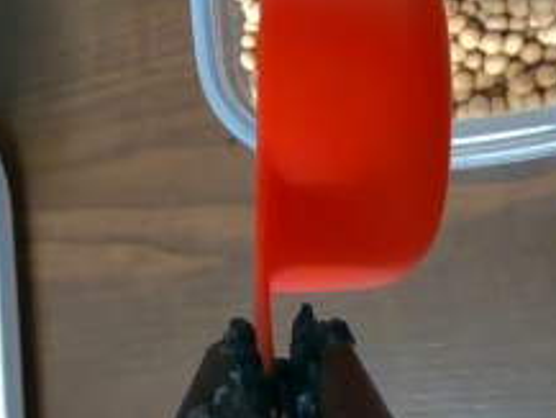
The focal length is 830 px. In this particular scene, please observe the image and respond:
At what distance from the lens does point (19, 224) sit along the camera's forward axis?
379 mm

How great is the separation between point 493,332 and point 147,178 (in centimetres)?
15.2

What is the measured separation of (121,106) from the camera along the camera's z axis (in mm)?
359

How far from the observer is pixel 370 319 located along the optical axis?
31.1 centimetres

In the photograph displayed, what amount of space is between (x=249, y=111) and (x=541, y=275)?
0.115 m

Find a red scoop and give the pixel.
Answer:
(347, 108)

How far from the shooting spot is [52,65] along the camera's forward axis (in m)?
0.376

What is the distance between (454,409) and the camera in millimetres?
298

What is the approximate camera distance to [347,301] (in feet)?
1.033

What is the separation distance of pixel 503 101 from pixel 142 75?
16.9cm

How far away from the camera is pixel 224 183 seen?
33.7cm

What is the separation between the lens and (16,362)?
0.361m

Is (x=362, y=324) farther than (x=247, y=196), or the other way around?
(x=247, y=196)

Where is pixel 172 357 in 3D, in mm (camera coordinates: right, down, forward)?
(-43, 59, 344)

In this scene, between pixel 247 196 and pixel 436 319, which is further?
pixel 247 196

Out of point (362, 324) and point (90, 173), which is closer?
point (362, 324)

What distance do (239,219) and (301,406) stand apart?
25.5cm

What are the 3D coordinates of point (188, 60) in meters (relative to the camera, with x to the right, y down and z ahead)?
(-0.038, -0.063, 0.346)
